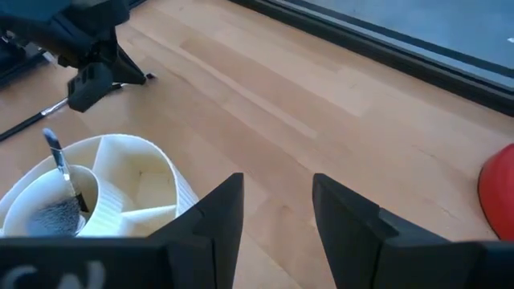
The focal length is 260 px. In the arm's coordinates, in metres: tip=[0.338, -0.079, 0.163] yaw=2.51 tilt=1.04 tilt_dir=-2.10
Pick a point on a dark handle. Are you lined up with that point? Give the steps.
Dark handle: pixel (38, 116)
Where the gripper would land if lowered straight down: (297, 275)
Gap right in the picture ≈ -0.362 m
Gap up in the picture ≈ 0.221 m
Picture right, in the arm's axes = (cos(yaw), sin(yaw)) = (cos(2.51), sin(2.51)) = (-0.807, 0.590)
Picture up, in the arm's axes = (-sin(yaw), cos(yaw)) = (-0.590, -0.807)
Move = gap right × picture right + gap up × picture up = -0.362 × (-0.807, 0.590) + 0.221 × (-0.590, -0.807) = (0.162, -0.392) m
Target = tip + move = (0.338, -0.079) + (0.162, -0.392) = (0.500, -0.471) m
Distance to move = √(0.162² + (-0.392)²) = 0.424 m
Lined up (within 0.02 m)? 0.424 ≥ 0.02, so no
